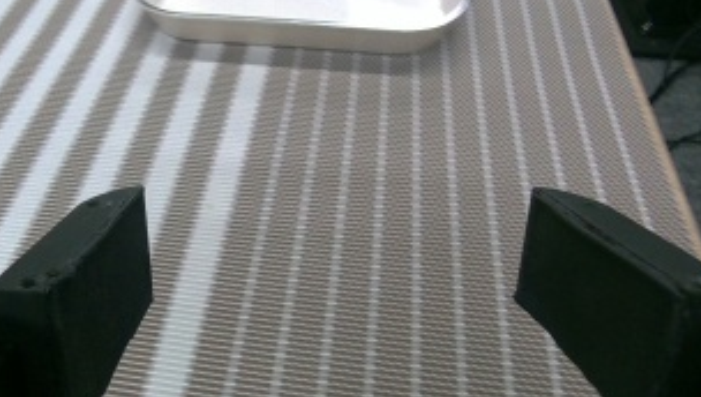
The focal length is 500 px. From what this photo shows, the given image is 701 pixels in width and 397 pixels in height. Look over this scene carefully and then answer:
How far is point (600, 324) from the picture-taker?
7.7 cm

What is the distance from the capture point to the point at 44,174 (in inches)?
6.87

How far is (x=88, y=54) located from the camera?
21.3 cm

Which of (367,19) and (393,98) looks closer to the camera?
(393,98)

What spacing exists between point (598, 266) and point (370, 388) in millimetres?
83

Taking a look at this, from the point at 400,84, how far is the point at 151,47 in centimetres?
11.3

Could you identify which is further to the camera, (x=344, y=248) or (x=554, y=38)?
(x=554, y=38)

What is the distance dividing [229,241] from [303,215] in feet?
0.087

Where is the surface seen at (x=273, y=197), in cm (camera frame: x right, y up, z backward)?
(-2.8, 0.0, -17.6)

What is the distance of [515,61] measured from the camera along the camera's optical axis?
0.225 meters

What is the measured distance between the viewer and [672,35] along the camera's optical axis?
1.301 m

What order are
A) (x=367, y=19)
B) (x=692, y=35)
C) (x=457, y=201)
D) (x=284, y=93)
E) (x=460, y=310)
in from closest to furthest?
(x=460, y=310) → (x=457, y=201) → (x=284, y=93) → (x=367, y=19) → (x=692, y=35)

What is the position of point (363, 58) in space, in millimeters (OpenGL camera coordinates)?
(5, 61, -221)

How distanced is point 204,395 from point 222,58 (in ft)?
0.465

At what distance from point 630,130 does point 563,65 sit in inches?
1.58

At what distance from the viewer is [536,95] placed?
0.213 m

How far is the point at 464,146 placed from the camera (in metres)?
0.195

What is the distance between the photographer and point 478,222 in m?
0.176

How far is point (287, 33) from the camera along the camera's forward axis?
8.40 inches

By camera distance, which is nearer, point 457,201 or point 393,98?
point 457,201

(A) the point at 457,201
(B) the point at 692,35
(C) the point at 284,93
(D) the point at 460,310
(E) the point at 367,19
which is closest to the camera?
(D) the point at 460,310

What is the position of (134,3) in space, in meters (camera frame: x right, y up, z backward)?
(-0.107, 0.097, -0.235)

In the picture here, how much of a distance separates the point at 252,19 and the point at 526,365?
0.537 feet
